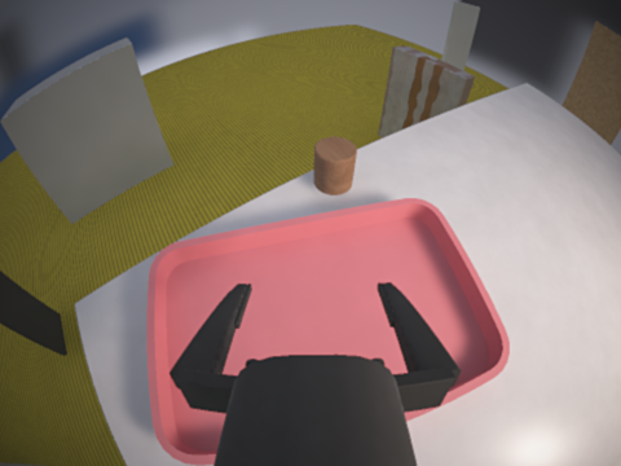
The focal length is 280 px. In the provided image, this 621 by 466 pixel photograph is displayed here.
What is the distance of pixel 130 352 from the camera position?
0.639 ft

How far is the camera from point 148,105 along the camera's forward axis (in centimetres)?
138.2

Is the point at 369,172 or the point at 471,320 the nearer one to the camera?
the point at 471,320

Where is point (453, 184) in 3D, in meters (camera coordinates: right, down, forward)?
(0.182, -0.062, 0.320)

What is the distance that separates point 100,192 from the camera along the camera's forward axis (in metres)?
1.513

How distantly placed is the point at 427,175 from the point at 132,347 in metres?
0.377

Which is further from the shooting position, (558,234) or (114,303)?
(558,234)

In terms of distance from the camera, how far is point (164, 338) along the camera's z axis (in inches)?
7.85

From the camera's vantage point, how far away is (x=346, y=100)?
2338mm

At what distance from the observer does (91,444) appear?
0.723m

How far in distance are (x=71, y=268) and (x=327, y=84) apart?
8.904 feet

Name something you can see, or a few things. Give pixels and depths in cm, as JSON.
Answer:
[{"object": "tray", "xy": [316, 303], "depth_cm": 22.7}, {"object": "cylinder", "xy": [334, 165], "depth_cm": 26.7}]

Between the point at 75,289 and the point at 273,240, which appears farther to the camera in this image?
the point at 75,289

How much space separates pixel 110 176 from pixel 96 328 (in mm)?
1785

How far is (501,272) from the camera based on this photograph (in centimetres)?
24.4

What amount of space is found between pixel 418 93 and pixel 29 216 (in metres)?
3.207

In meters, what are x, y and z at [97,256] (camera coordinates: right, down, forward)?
(-1.281, 0.144, 1.332)

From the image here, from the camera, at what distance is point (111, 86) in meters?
1.143
